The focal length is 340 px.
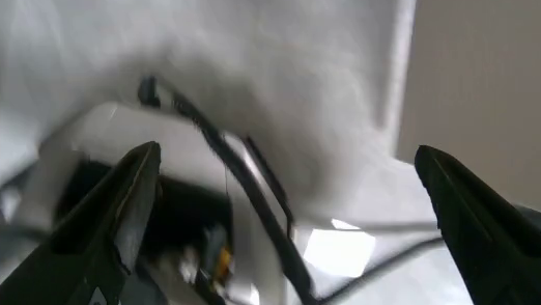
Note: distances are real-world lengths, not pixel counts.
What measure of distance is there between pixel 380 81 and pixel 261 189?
0.370 m

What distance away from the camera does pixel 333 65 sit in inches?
28.30

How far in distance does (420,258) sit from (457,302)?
0.449 feet

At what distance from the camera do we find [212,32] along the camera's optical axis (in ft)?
2.428

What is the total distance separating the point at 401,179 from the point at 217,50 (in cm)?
48.9

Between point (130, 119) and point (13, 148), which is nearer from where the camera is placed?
point (130, 119)

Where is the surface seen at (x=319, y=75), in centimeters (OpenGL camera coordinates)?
(10.3, 16.3, -72.4)

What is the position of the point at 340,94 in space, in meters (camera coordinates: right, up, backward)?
(0.147, 0.121, -0.723)

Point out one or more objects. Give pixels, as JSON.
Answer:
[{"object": "plain beige cabinet door", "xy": [516, 71]}]

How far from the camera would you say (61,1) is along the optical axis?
76.2 centimetres

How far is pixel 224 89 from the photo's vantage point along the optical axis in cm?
74.9

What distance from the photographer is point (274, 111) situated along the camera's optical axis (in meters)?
0.743

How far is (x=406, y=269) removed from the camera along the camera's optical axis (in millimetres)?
767

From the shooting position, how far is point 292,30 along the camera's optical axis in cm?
72.2

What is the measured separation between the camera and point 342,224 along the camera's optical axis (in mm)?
768

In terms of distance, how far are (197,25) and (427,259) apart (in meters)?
0.725

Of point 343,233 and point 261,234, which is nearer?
point 261,234
